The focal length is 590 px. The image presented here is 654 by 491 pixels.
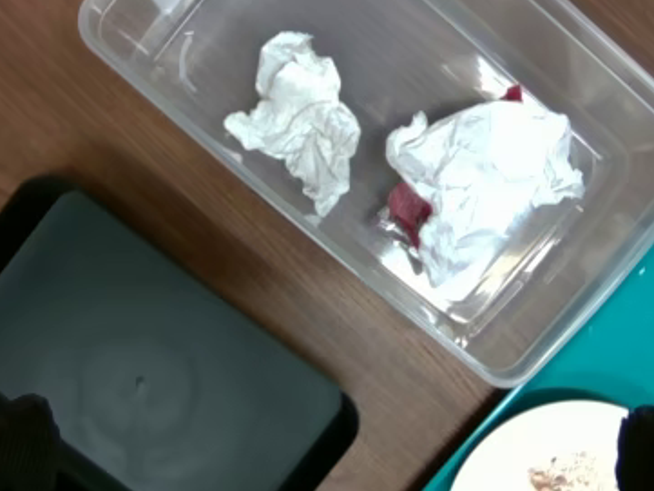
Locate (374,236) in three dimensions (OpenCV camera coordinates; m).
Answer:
(0.033, -0.007, 0.415)

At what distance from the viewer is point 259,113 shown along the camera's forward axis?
1.256 feet

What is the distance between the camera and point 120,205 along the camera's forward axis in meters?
0.42

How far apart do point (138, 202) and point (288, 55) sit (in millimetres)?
146

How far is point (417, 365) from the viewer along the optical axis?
1.399ft

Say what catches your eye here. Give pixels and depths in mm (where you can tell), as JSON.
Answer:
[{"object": "red wrapper", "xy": [408, 216], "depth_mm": 378}, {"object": "flat black tray", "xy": [122, 381], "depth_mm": 421}, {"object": "clear tub", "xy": [629, 93]}]

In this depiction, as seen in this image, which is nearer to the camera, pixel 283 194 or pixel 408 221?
pixel 408 221

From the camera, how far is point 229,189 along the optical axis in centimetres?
41.6

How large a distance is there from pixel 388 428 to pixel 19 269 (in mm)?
284

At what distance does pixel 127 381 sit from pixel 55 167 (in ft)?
0.52

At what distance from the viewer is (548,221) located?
0.41m

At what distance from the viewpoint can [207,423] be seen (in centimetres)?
42.5

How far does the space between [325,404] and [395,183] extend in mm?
165

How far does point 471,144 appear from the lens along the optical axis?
0.36 metres

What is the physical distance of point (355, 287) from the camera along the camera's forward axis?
0.42 meters

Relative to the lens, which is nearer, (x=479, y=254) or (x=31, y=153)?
(x=479, y=254)

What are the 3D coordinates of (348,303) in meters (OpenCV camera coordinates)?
(0.016, 0.041, 0.423)
